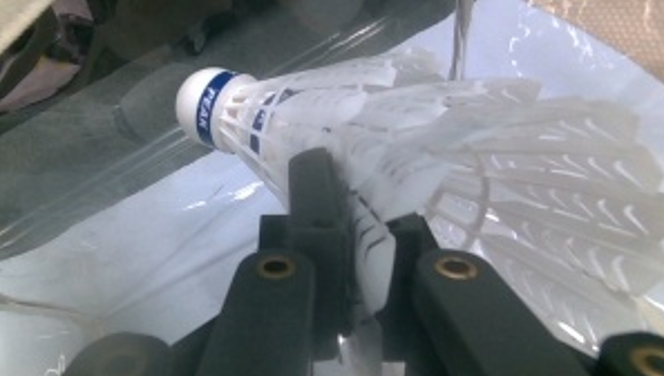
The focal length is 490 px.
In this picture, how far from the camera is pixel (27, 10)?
96 millimetres

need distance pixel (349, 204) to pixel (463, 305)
36 millimetres

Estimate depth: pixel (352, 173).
113 millimetres

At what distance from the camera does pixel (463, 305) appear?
65 millimetres

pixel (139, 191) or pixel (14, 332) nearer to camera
pixel (14, 332)

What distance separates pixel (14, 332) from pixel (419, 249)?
280 millimetres

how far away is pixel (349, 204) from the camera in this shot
96 millimetres

